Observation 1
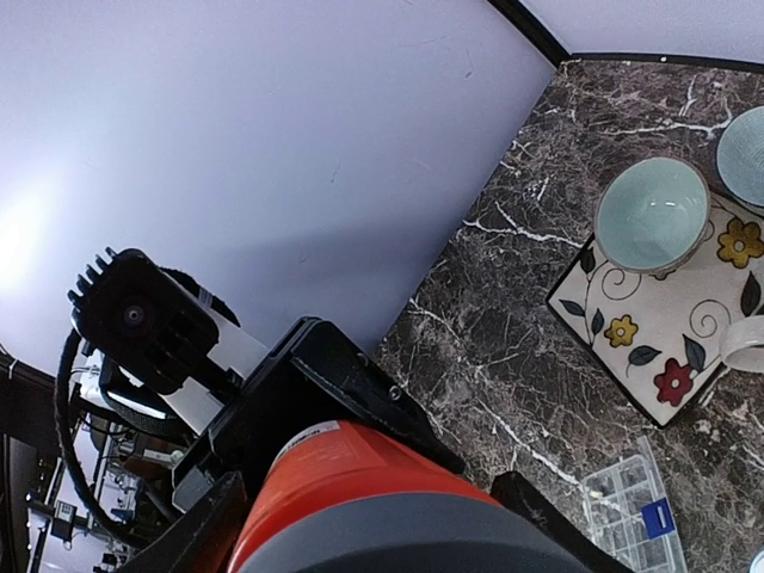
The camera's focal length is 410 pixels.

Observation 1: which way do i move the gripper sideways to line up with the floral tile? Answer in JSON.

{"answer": "right"}

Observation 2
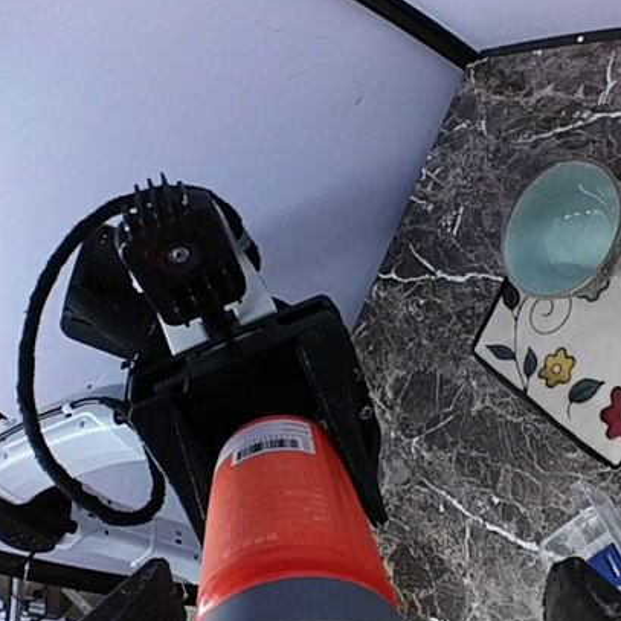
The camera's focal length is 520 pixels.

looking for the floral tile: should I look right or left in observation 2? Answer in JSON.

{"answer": "right"}

